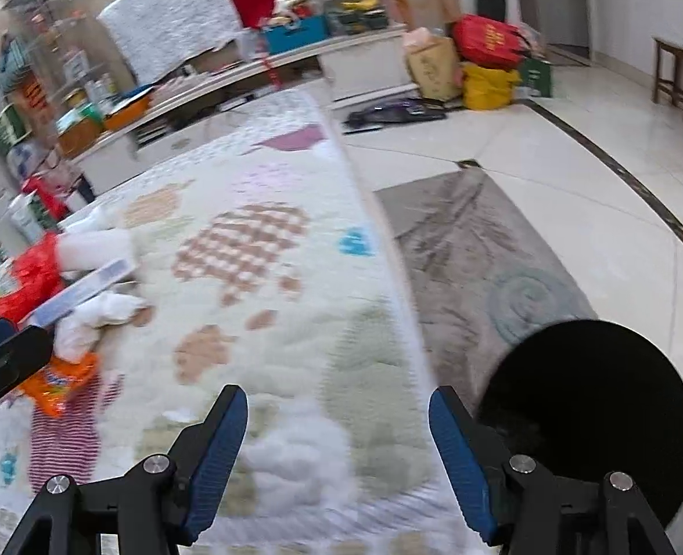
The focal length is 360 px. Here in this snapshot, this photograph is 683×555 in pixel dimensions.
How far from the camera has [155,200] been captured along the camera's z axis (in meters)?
0.446

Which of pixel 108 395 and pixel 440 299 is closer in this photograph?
pixel 108 395

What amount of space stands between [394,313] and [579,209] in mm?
1052

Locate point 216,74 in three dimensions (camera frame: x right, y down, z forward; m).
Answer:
(-0.623, -1.051, 1.545)

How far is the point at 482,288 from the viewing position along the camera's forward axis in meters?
0.820

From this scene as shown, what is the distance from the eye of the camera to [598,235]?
2.768 feet

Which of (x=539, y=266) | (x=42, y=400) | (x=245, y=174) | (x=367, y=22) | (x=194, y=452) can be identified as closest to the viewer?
(x=194, y=452)

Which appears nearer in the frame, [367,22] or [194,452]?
[194,452]

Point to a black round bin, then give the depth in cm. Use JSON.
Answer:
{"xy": [585, 413], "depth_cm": 28.5}

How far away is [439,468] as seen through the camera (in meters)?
0.141

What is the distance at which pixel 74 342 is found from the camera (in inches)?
9.19

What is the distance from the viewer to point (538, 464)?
0.069 m

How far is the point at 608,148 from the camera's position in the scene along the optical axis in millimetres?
1152

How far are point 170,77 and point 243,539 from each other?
7.341 ft

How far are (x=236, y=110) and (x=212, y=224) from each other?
1540 mm

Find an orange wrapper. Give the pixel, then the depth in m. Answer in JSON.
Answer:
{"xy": [63, 384], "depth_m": 0.228}

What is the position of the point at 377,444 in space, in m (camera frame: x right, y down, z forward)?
(0.018, 0.079, 0.156)

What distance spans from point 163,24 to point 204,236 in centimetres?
199.9

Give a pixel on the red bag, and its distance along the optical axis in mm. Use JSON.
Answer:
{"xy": [33, 274], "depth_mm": 240}

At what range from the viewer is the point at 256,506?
0.476 feet

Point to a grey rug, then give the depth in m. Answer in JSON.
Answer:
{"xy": [475, 251], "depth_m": 0.915}
